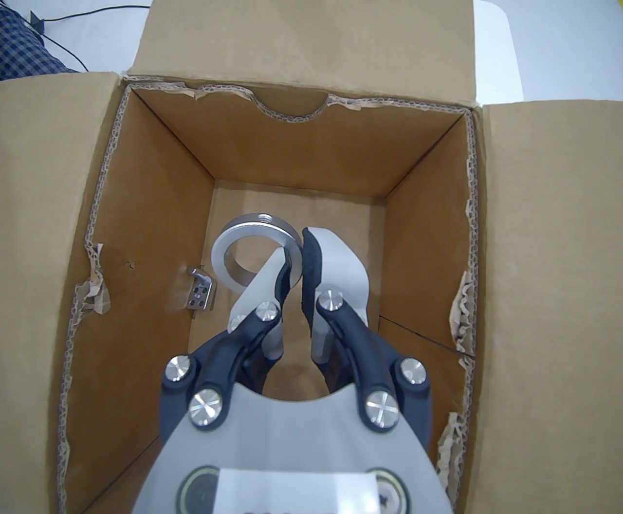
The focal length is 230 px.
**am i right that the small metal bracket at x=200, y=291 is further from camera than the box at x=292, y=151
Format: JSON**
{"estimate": true}

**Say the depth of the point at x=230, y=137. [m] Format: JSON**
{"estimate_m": 0.195}

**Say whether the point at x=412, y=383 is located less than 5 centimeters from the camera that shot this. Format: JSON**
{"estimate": false}

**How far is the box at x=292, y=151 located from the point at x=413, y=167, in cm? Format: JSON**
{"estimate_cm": 11.0}

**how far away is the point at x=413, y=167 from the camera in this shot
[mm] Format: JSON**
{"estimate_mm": 205}

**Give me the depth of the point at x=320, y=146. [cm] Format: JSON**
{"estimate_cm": 19.3}

